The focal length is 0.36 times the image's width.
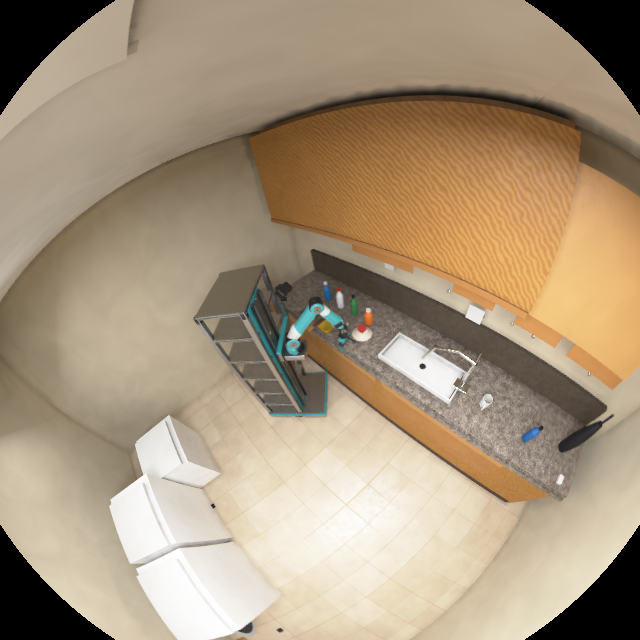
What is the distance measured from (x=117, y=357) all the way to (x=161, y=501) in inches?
61.19

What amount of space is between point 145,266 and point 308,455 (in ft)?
8.238

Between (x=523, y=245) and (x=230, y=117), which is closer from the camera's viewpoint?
(x=523, y=245)

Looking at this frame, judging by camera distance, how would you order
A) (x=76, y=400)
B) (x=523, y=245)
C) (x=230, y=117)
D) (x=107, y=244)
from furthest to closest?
(x=76, y=400) → (x=107, y=244) → (x=230, y=117) → (x=523, y=245)

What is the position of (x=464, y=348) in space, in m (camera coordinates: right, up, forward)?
(1.211, -0.239, 1.645)

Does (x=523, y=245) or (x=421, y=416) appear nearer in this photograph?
(x=523, y=245)

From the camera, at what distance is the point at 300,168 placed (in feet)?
4.684

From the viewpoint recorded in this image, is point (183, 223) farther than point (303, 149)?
Yes

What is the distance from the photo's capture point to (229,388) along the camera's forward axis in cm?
286.3

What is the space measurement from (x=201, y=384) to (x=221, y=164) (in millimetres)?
2711

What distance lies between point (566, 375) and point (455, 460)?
1260mm

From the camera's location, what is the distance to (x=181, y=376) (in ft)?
8.199

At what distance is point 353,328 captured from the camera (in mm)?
2023

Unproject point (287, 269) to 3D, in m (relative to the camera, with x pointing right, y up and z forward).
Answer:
(-0.431, 0.670, 2.965)

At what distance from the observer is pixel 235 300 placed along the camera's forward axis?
1.370 meters

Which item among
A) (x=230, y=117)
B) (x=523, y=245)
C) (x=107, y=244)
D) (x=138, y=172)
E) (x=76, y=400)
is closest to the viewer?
(x=523, y=245)

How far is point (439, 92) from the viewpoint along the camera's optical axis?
0.600 metres

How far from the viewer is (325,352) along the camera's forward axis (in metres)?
2.465

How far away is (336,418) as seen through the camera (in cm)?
237.2

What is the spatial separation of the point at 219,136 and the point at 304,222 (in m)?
1.074

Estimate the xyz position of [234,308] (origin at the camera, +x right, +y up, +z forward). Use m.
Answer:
(-0.515, 0.069, 1.313)

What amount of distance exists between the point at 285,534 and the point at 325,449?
103.6 centimetres

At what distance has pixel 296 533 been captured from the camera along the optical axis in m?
1.513
